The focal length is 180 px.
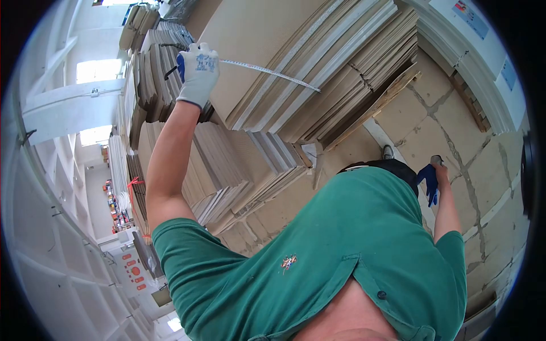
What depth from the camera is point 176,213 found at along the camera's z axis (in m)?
0.253

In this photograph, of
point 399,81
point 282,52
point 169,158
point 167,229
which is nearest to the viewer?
point 167,229

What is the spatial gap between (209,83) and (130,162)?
0.950 m

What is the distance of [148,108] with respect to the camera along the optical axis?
1.080 metres

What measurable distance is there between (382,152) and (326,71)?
28.99 inches

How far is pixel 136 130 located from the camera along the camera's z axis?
1.099m

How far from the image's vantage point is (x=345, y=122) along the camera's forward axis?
99.9cm

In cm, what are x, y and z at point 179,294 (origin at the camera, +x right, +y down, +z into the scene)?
(-11.8, 16.2, 17.6)

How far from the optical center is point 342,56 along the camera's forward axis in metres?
0.551

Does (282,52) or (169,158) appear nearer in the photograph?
(169,158)

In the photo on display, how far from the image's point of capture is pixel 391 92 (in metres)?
0.810

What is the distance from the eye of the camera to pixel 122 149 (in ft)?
5.419

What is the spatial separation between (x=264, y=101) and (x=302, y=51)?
0.813 feet

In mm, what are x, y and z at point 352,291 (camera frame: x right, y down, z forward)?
(95, 127, 144)

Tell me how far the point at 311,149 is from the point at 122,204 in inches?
89.80

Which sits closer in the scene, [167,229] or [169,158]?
[167,229]

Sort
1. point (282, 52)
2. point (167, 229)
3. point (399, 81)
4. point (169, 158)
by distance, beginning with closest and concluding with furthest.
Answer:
1. point (167, 229)
2. point (169, 158)
3. point (282, 52)
4. point (399, 81)

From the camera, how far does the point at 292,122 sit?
0.817 meters

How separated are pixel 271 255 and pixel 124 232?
7.484 metres

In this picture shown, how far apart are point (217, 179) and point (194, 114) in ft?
2.295

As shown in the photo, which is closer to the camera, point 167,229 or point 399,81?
point 167,229

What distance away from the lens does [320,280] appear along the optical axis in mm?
171

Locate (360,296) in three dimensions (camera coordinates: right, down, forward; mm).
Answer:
(101, 131, 135)
